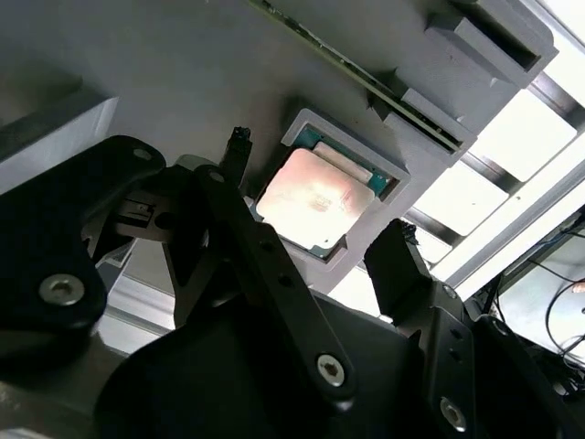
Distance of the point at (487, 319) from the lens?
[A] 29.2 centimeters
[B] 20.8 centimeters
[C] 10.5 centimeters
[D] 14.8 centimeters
C
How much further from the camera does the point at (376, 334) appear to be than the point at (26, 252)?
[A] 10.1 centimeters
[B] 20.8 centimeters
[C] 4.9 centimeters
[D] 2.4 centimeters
D
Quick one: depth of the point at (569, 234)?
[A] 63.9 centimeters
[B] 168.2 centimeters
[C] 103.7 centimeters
C
